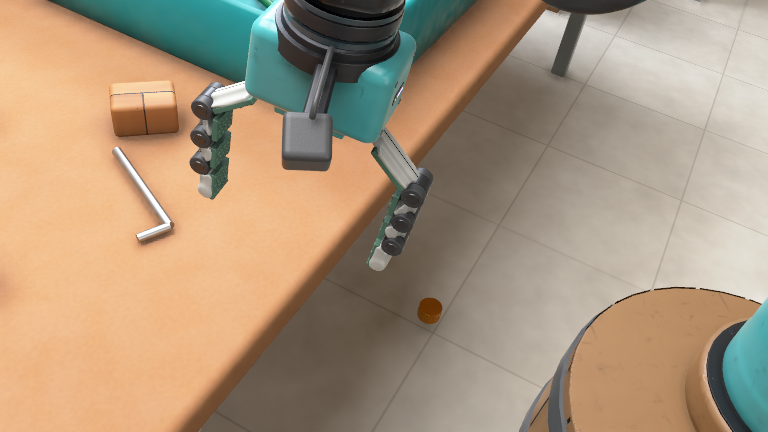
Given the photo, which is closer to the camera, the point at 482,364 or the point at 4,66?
the point at 4,66

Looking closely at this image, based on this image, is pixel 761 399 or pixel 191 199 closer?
pixel 761 399

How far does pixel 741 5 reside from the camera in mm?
3115

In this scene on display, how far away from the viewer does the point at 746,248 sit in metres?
1.98

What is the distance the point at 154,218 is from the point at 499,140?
155.9 centimetres

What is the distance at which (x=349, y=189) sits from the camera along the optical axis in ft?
2.77

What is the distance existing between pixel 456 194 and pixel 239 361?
1374 millimetres

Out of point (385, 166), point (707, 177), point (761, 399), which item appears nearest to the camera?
point (385, 166)

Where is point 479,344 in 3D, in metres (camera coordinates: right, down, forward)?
(0.218, 0.293, 1.628)

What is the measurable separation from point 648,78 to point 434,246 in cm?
124.4

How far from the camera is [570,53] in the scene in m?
2.43

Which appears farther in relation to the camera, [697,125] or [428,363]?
[697,125]

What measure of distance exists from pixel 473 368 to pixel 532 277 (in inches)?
13.18

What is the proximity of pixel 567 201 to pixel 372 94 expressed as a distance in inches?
68.02

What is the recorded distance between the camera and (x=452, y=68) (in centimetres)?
106.3

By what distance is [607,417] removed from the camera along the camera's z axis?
2.188 ft

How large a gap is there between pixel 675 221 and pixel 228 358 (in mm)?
1678

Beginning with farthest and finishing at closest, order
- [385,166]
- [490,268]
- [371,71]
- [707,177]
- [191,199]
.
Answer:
[707,177]
[490,268]
[191,199]
[385,166]
[371,71]

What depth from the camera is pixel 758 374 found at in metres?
0.61

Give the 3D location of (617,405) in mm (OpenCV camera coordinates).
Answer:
(221, 180, 678)

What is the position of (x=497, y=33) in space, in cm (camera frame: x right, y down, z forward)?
(18.3, -29.5, 115.6)

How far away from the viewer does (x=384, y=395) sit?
150.2cm

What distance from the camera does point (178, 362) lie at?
649 mm
